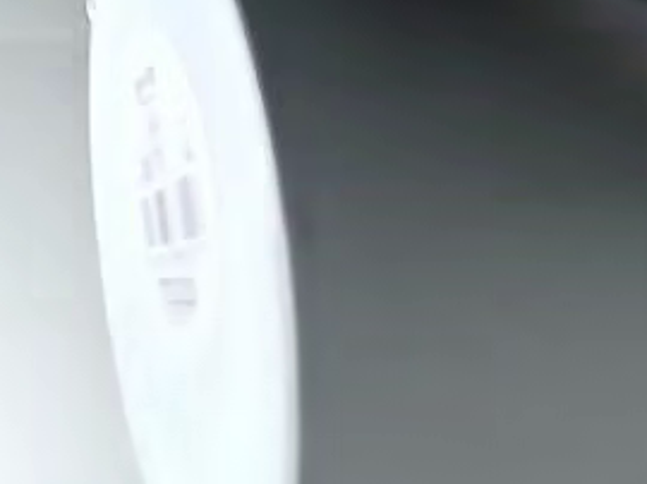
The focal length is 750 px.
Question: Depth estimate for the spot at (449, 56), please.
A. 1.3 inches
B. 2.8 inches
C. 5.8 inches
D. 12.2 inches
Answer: B

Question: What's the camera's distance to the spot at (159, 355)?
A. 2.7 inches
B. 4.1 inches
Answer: B

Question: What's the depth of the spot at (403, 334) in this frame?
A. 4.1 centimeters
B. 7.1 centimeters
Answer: B

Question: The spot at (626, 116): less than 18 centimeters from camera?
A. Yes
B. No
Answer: A

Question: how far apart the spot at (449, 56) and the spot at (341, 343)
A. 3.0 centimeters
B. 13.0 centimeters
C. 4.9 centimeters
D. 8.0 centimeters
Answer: A

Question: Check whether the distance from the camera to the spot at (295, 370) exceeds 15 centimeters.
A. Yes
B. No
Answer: B

